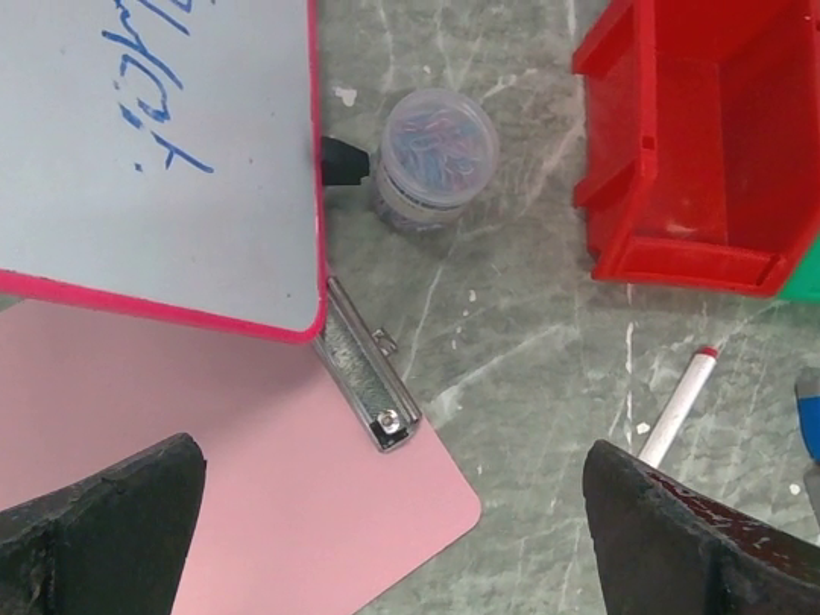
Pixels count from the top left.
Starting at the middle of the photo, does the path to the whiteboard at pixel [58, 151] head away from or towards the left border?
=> Towards
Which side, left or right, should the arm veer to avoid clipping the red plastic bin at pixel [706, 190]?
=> Left
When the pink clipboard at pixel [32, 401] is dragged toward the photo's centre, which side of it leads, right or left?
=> Right
